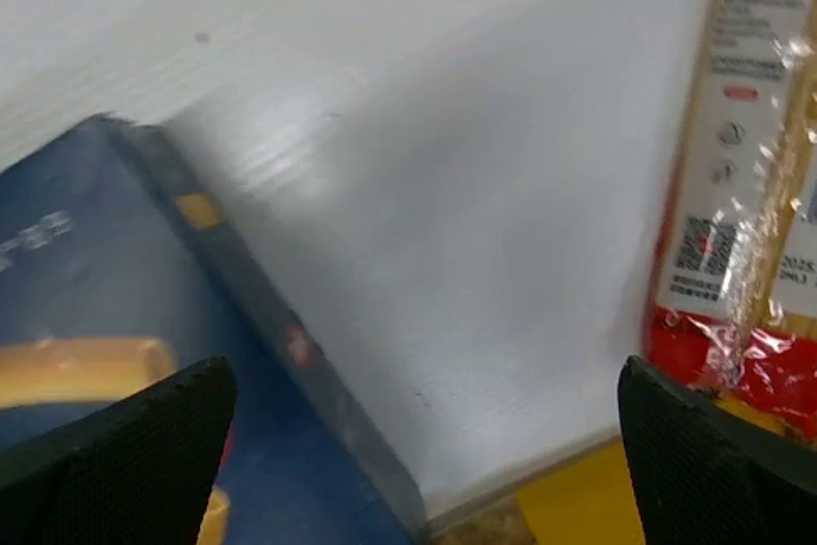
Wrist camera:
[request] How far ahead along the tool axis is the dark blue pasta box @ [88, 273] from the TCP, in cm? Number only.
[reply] 4.4
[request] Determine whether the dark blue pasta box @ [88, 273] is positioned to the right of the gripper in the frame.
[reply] No
